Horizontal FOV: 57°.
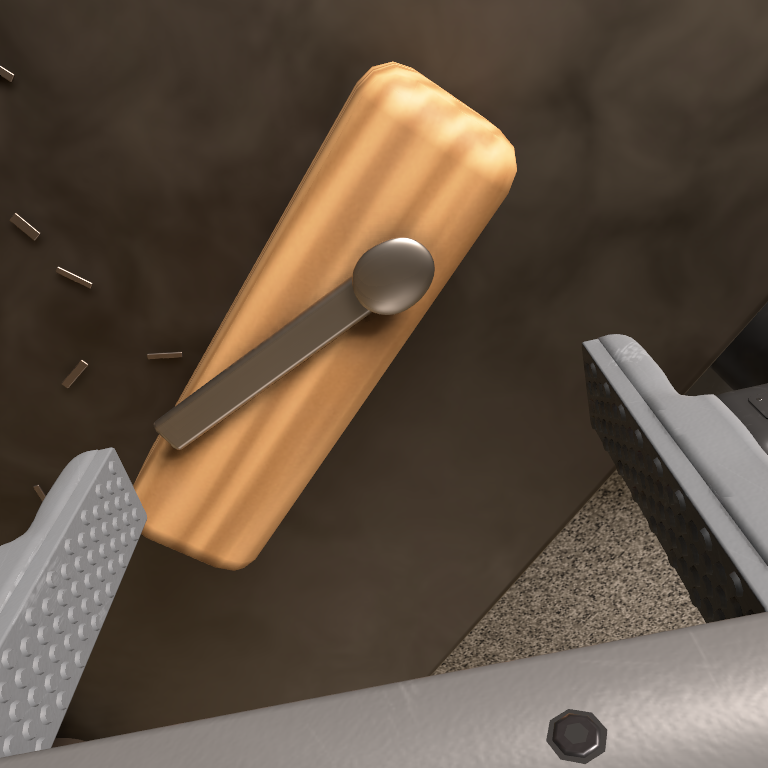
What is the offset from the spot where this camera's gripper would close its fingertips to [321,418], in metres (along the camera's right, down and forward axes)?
(-0.022, 0.005, 0.174)

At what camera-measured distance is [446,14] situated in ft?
1.052

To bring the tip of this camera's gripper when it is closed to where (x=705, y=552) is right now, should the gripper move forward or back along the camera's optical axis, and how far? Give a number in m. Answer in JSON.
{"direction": "back", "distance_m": 0.058}

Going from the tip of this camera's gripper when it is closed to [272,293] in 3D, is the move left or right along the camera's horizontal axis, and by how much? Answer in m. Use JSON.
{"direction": "left", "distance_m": 0.040}

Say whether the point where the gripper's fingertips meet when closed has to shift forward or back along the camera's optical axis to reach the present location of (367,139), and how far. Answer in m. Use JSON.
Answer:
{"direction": "forward", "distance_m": 0.120}

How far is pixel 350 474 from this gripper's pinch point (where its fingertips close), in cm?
28.2

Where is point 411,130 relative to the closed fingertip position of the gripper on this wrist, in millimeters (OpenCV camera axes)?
(17, -107, 117)

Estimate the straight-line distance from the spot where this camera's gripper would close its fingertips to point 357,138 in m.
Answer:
0.160

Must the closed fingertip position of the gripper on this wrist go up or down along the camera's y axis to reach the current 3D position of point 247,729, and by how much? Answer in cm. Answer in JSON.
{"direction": "down", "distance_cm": 2.1}

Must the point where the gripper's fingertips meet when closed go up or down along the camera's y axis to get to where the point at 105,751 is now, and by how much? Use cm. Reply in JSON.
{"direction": "down", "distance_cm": 2.4}

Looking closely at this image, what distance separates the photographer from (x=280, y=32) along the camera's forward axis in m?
0.322

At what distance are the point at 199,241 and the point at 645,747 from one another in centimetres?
34.4

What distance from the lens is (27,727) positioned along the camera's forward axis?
106 millimetres

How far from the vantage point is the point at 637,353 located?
0.135m

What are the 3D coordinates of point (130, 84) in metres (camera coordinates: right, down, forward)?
(-0.117, -0.138, 0.330)

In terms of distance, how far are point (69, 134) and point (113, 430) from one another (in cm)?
16.4

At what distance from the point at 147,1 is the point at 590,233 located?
0.775 feet

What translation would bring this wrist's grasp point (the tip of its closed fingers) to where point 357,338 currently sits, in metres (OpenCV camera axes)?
(-0.005, -0.030, 0.156)

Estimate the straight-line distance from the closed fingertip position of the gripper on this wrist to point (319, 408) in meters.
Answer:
0.173

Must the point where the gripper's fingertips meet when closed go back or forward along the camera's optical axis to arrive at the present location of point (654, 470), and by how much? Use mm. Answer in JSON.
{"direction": "back", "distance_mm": 45}
